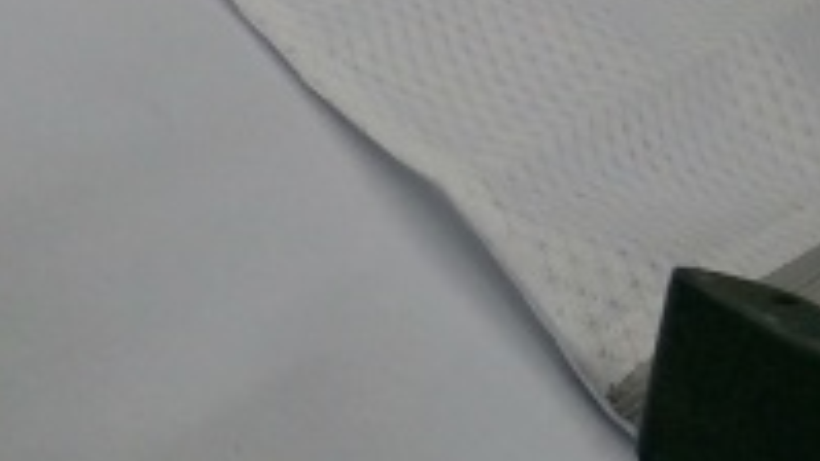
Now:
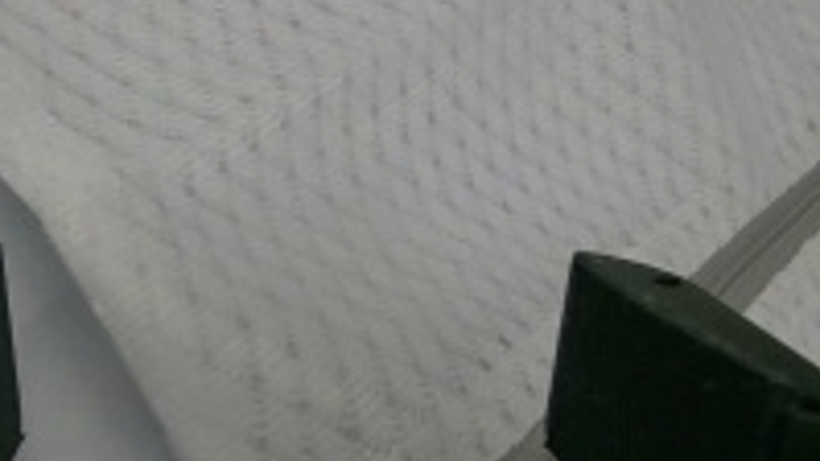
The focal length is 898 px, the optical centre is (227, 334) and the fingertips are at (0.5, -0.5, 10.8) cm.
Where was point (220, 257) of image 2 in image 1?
[535, 211]
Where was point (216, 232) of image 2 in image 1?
[531, 199]
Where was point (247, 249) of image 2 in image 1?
[551, 207]
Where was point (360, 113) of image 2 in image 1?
[601, 140]
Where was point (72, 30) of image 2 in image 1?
[429, 109]
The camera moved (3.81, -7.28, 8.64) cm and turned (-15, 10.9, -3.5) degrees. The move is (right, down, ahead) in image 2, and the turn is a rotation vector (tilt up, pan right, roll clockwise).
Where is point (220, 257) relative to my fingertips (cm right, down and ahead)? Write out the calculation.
Same point in image 1: (535, 211)
Lens distortion: small
With the camera's turn undone = (535, 211) rotated by (15, -10.9, 3.5) degrees = (382, -17)
Parallax in y = -17 − 257 = -274 px
Pixels from centre = -17 − 334 = -351 px
Depth = (focal length × move down − pixels from centre × move ahead) ÷ parallax = (898 × (-7.28) − (-351) × 8.64) ÷ (-274) = (-6537.44 − (-3032.64)) ÷ (-274) = -3504.8 ÷ (-274) = 12.8 cm
Right of the camera = (x − centre x) × depth ÷ focal length = (220 − 227) × 12.8 ÷ 898 = -0.1 cm
Down from the camera = (y − centre y) × depth ÷ focal length = (257 − 334) × 12.8 ÷ 898 = -1.1 cm
From the fingertips = (right, down, depth) − fingertips = (-0.1, -1.1, 12.8) − (0.5, -0.5, 10.8) = (-0.6, -0.6, 2.0) cm
Between the fingers? no
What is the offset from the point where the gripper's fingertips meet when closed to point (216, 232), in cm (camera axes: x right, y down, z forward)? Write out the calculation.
Same point in image 1: (531, 199)
Lens distortion: small
With the camera's turn undone = (531, 199) rotated by (15, -10.9, 3.5) degrees = (379, -30)
Parallax in y = -30 − 232 = -262 px
Pixels from centre = -30 − 334 = -364 px
Depth = (focal length × move down − pixels from centre × move ahead) ÷ parallax = (898 × (-7.28) − (-364) × 8.64) ÷ (-262) = (-6537.44 − (-3144.96)) ÷ (-262) = -3392.48 ÷ (-262) = 12.9 cm
Right of the camera = (x − centre x) × depth ÷ focal length = (216 − 227) × 12.9 ÷ 898 = -0.2 cm
Down from the camera = (y − centre y) × depth ÷ focal length = (232 − 334) × 12.9 ÷ 898 = -1.5 cm
From the fingertips = (right, down, depth) − fingertips = (-0.2, -1.5, 12.9) − (0.5, -0.5, 10.8) = (-0.7, -1.0, 2.1) cm
Between the fingers? no
